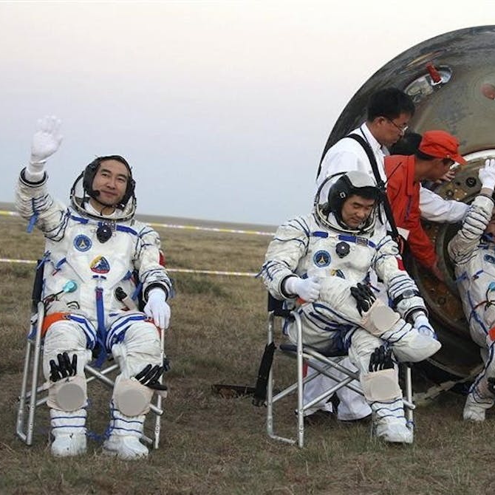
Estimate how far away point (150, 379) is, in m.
5.094
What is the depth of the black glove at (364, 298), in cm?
545.3
